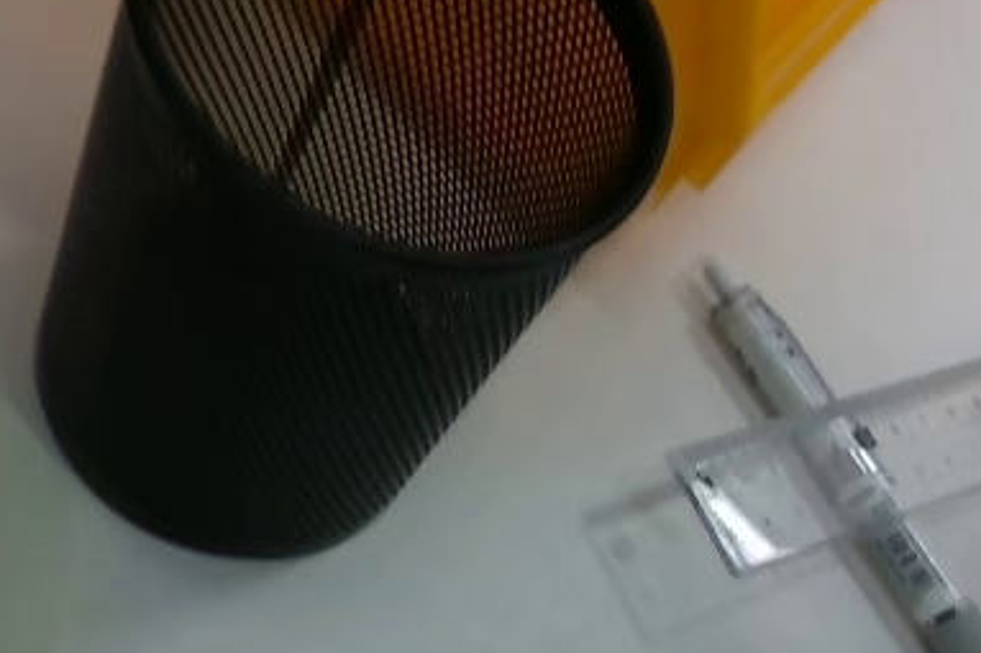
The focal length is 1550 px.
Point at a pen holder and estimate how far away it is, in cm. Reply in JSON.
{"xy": [324, 259], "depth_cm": 21.0}
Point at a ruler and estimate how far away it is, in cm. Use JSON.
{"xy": [892, 462], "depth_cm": 34.8}
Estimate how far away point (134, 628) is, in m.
0.286
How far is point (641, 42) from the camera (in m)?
0.240
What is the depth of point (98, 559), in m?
0.289
